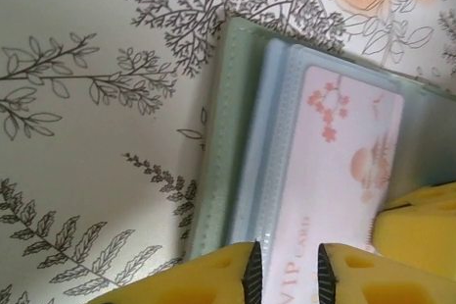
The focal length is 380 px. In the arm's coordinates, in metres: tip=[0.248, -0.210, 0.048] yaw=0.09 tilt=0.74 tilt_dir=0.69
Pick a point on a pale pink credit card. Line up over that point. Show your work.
Pale pink credit card: pixel (343, 149)
Where the gripper would land: (226, 225)
Gap right in the picture ≈ 0.044 m
Gap up in the picture ≈ 0.021 m
Picture right, in the arm's axes = (cos(yaw), sin(yaw)) = (cos(0.09), sin(0.09)) = (0.996, 0.090)
Picture up, in the arm's axes = (-sin(yaw), cos(yaw)) = (-0.090, 0.996)
Move = gap right × picture right + gap up × picture up = 0.044 × (0.996, 0.090) + 0.021 × (-0.090, 0.996) = (0.042, 0.025) m
Target = tip + move = (0.248, -0.210) + (0.042, 0.025) = (0.290, -0.185) m
Distance to move = √(0.042² + 0.025²) = 0.049 m
Lined up already (within 0.02 m)? 0.049 ≥ 0.02, so no
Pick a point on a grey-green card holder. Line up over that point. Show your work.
Grey-green card holder: pixel (218, 139)
Where the gripper would land: (226, 225)
Gap right in the picture ≈ -0.001 m
Gap up in the picture ≈ 0.027 m
Picture right, in the arm's axes = (cos(yaw), sin(yaw)) = (cos(0.09), sin(0.09)) = (0.996, 0.090)
Picture up, in the arm's axes = (-sin(yaw), cos(yaw)) = (-0.090, 0.996)
Move = gap right × picture right + gap up × picture up = -0.001 × (0.996, 0.090) + 0.027 × (-0.090, 0.996) = (-0.003, 0.027) m
Target = tip + move = (0.248, -0.210) + (-0.003, 0.027) = (0.245, -0.183) m
Distance to move = √((-0.003)² + 0.027²) = 0.027 m
Lined up already (within 0.02 m)? 0.027 ≥ 0.02, so no
